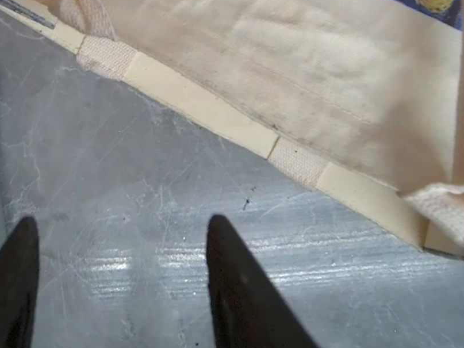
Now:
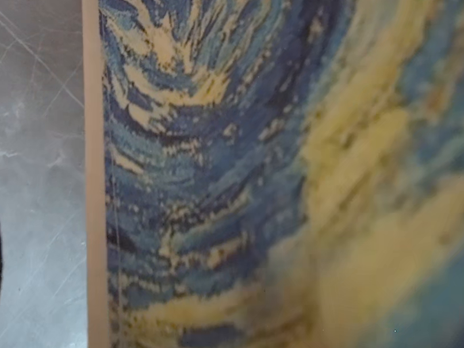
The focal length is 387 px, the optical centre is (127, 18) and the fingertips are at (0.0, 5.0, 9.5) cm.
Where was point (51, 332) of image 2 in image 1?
[96, 184]
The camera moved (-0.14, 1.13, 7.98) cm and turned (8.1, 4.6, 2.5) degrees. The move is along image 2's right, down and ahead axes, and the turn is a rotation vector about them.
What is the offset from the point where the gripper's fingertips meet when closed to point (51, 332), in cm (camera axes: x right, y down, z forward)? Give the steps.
Match in image 1: (96, 184)
Lens distortion: small
Without the rotation = (96, 184) rotated by (-8.1, -4.6, -2.5) degrees = (70, 258)
Parallax in y = 258 - 332 = -74 px
Pixels from centre = 258 - 18 = 240 px
Depth = (focal length * move down - pixels from centre * move ahead) / parallax = (387 * 1.13 - 240 * 7.98) / (-74) = (437.31 - 1915.2) / (-74) = -1477.89 / (-74) = 20.0 cm
Right of the camera: about -3.9 cm
Down from the camera: about 15.2 cm
Offset = (right, down, depth) - fingertips = (-3.9, 15.2, 20.0) - (0.0, 5.0, 9.5) = (-3.9, 10.2, 10.5) cm
If I closed now, would that point be between the fingertips? no
